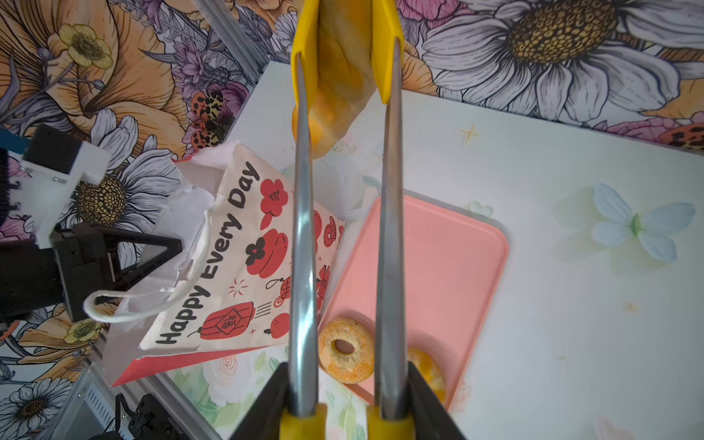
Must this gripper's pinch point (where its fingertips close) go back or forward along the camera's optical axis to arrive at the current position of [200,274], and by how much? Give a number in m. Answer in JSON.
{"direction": "forward", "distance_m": 0.110}

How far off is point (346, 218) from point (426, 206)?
13.9 centimetres

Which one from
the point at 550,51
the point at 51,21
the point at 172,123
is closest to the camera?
the point at 550,51

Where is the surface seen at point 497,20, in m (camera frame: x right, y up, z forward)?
(0.195, 0.252, 0.317)

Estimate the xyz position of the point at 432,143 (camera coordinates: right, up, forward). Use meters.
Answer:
(0.157, 0.146, 0.446)

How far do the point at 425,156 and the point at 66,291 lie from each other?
0.48 metres

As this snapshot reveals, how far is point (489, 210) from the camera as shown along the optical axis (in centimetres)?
39.2

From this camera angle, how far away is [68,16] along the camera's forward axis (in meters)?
0.36

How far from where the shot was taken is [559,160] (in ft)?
1.25

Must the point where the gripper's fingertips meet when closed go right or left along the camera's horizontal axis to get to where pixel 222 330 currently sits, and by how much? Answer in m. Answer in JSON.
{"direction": "left", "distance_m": 0.128}

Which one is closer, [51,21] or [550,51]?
[550,51]

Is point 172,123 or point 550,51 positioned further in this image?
point 172,123

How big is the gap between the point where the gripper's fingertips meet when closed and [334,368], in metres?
0.30

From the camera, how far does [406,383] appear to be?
74 mm

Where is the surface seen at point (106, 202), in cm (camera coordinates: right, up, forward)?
(-46.7, 5.0, 48.0)

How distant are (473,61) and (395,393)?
459 millimetres

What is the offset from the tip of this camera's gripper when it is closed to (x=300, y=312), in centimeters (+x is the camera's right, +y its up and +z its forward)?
(-1.4, 2.7, -2.1)

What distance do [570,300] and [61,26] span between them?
80.6cm

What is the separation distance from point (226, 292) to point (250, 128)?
48.6cm

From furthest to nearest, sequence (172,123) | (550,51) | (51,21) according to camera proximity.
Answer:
1. (172,123)
2. (51,21)
3. (550,51)

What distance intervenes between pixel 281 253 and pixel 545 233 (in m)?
0.38

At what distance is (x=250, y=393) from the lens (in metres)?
0.43

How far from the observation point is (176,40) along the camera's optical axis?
1.583ft

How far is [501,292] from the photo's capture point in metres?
0.36

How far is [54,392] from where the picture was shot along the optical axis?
522 mm

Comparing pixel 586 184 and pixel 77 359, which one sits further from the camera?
pixel 77 359

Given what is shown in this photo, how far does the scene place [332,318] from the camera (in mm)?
410
